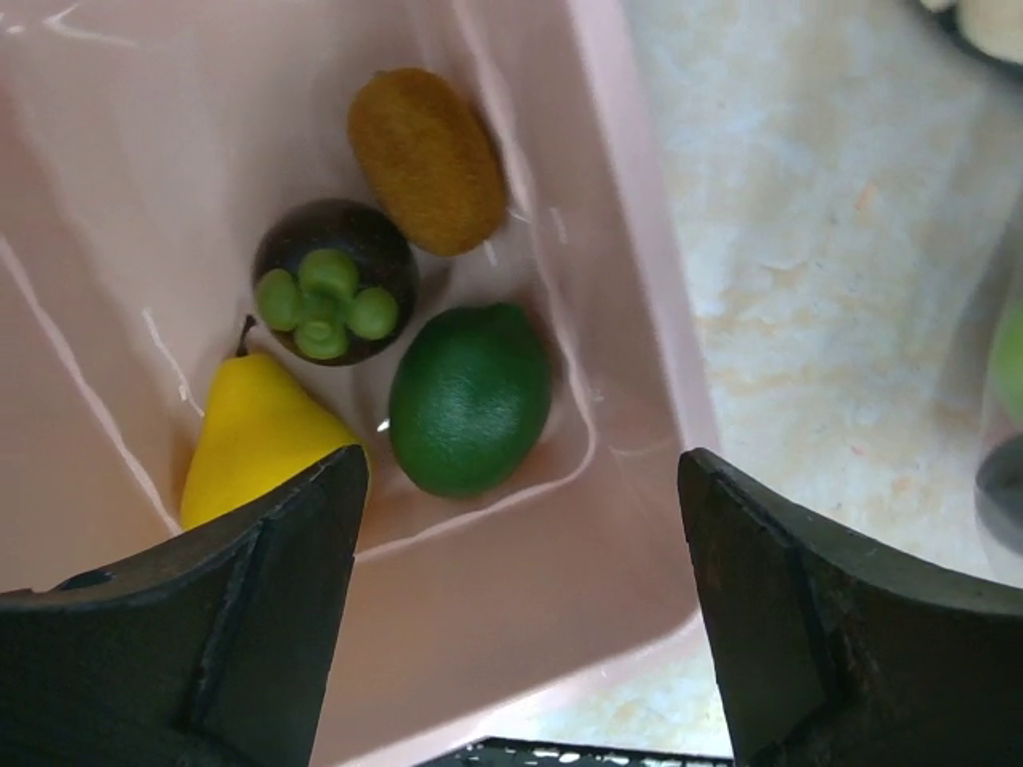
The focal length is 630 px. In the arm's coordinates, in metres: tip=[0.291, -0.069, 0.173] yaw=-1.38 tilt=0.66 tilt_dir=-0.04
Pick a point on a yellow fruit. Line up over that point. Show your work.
Yellow fruit: at (264, 432)
Going straight down, the gripper lands at: (483, 377)
Gap right in the picture ≈ -0.088 m
Gap up in the picture ≈ -0.022 m
Picture right, in the arm's axes = (cos(yaw), sin(yaw)) = (cos(-1.38), sin(-1.38)) = (0.190, -0.982)
Picture up, in the arm's axes = (-sin(yaw), cos(yaw)) = (0.982, 0.190)
Move = gap right * picture right + gap up * picture up = -0.088 * (0.190, -0.982) + (-0.022) * (0.982, 0.190) = (-0.038, 0.082) m
Target = tip + move = (0.291, -0.069) + (-0.038, 0.082) = (0.253, 0.013) m
Distance to move = sqrt((-0.038)^2 + 0.082^2) = 0.090 m
Lined up before the move (within 0.02 m)? 0.090 >= 0.02, so no
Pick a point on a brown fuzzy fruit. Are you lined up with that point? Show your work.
Brown fuzzy fruit: at (421, 143)
Going straight down, the gripper lands at: (483, 377)
Gap right in the picture ≈ -0.020 m
Gap up in the picture ≈ 0.085 m
Picture right, in the arm's axes = (cos(yaw), sin(yaw)) = (cos(-1.38), sin(-1.38)) = (0.190, -0.982)
Picture up, in the arm's axes = (-sin(yaw), cos(yaw)) = (0.982, 0.190)
Move = gap right * picture right + gap up * picture up = -0.020 * (0.190, -0.982) + 0.085 * (0.982, 0.190) = (0.080, 0.036) m
Target = tip + move = (0.291, -0.069) + (0.080, 0.036) = (0.371, -0.033) m
Distance to move = sqrt(0.080^2 + 0.036^2) = 0.088 m
Lined up (within 0.02 m)? 0.088 >= 0.02, so no
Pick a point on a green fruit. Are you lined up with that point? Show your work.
Green fruit: at (470, 392)
Going straight down, the gripper lands at: (483, 377)
Gap right in the picture ≈ -0.005 m
Gap up in the picture ≈ -0.005 m
Picture right, in the arm's axes = (cos(yaw), sin(yaw)) = (cos(-1.38), sin(-1.38)) = (0.190, -0.982)
Picture up, in the arm's axes = (-sin(yaw), cos(yaw)) = (0.982, 0.190)
Move = gap right * picture right + gap up * picture up = -0.005 * (0.190, -0.982) + (-0.005) * (0.982, 0.190) = (-0.006, 0.004) m
Target = tip + move = (0.291, -0.069) + (-0.006, 0.004) = (0.285, -0.065) m
Distance to move = sqrt((-0.006)^2 + 0.004^2) = 0.007 m
Lined up (within 0.02 m)? 0.007 < 0.02, so yes
